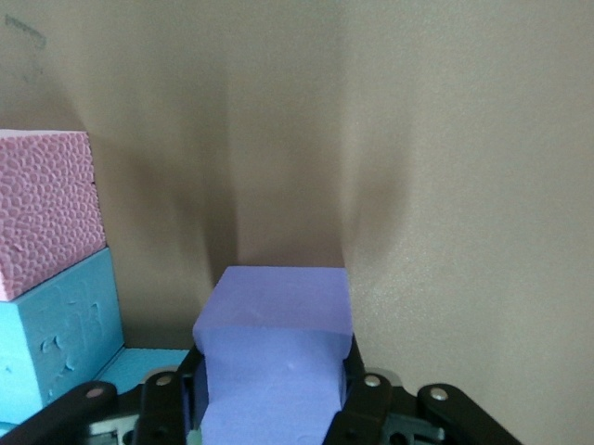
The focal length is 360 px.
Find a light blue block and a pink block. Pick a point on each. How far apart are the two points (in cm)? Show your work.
Light blue block: pixel (60, 329), depth ≈ 15.9 cm
Pink block: pixel (50, 217), depth ≈ 15.4 cm
Offset across the image ≈ 5.0 cm
Depth offset = 15.9 - 15.4 = 0.5 cm
Straight-line distance = √(offset across the image² + depth offset²) = √(5.0² + 0.5²) = 5.0 cm
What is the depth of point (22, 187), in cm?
14.0
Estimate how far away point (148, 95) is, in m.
0.16
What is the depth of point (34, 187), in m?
0.14
